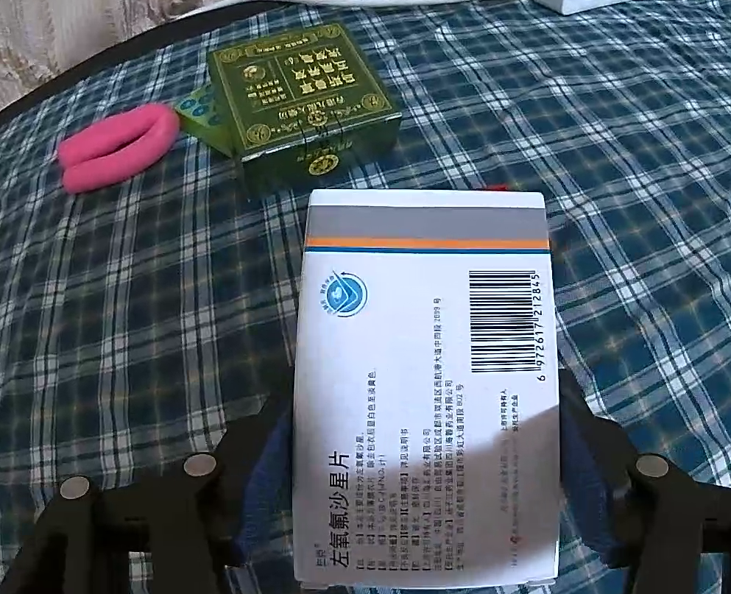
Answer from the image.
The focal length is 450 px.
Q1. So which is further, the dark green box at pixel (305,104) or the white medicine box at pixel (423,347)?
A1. the dark green box

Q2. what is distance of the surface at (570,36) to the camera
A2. 24.0 cm

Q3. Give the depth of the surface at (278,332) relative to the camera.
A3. 15.4 cm

